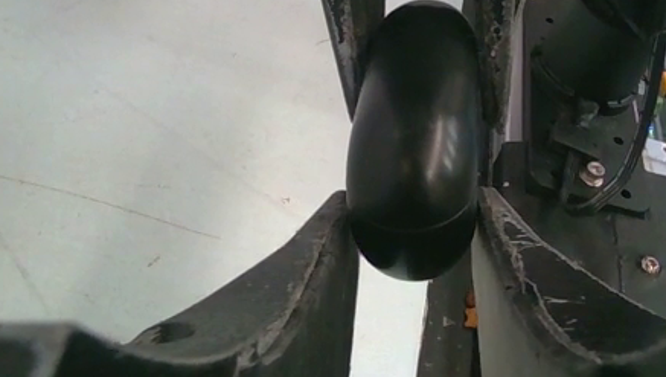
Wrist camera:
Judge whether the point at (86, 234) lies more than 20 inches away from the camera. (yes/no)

no

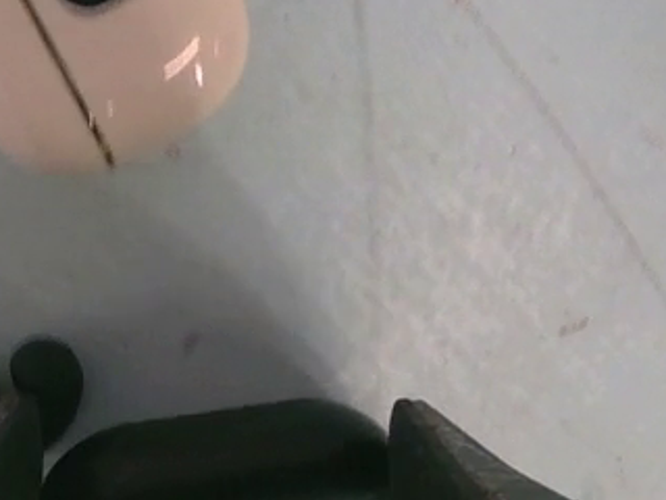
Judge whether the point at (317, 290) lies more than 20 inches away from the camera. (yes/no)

no

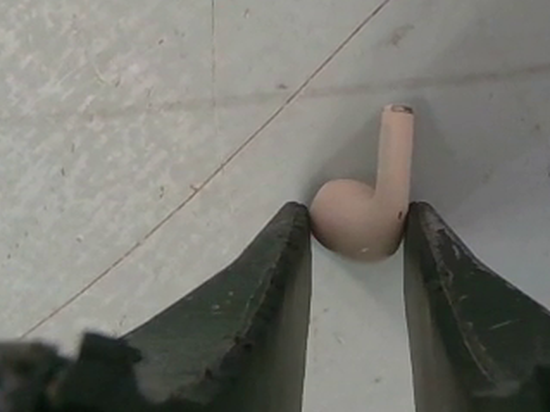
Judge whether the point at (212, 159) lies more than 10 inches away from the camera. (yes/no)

no

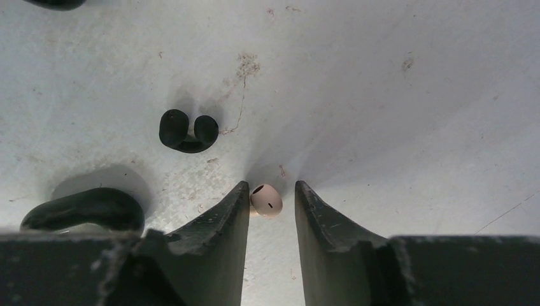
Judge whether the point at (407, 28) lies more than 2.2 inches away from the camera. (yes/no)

yes

